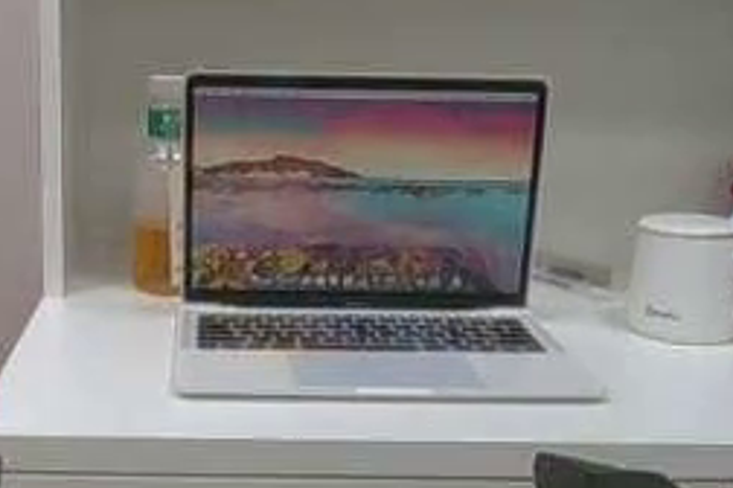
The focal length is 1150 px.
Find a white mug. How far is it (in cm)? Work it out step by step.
Location: (702, 286)
Endpoints: (694, 345), (713, 216)
Span in pixels = √((713 − 694)² + (345 − 216)²) = 130 px
Physical span ≈ 10.6 cm
Distance from the camera = focal length × physical span / span in pixels = 1150 × 10.6 / 130 = 93.8 cm
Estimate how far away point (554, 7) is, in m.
1.236
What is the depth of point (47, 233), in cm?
103.7
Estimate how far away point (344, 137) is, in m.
0.944
